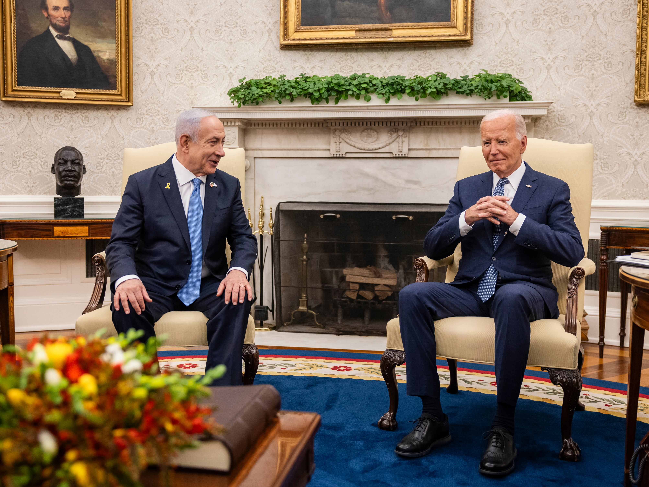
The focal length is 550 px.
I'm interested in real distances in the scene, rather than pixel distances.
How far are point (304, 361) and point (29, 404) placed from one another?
2.81 metres

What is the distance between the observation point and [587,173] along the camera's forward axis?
8.40 ft

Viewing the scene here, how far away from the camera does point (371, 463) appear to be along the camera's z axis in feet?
6.65

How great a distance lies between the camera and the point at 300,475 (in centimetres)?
118

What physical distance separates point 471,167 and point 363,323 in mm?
1886

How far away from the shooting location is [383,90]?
12.9 ft

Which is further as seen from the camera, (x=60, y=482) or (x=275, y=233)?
(x=275, y=233)

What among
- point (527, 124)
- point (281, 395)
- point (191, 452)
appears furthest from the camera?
point (527, 124)

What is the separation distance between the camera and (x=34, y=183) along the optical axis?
14.4 feet

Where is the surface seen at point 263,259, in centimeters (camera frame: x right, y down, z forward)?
(-48, 12, 435)

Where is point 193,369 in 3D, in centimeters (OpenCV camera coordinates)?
(-78, 75, 327)

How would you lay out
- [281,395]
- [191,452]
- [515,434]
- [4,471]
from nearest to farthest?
[4,471]
[191,452]
[515,434]
[281,395]

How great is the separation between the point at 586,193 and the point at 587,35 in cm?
206

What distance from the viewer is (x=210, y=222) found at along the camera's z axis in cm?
246

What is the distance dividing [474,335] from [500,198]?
0.58m

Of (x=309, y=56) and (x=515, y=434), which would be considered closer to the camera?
(x=515, y=434)

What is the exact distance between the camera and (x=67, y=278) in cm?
443

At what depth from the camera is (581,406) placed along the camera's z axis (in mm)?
2605

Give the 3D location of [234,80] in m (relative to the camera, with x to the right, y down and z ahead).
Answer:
(-0.73, -1.33, 4.46)

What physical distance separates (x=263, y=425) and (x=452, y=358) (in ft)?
3.91

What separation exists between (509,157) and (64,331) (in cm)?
367

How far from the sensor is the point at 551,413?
2.55 metres
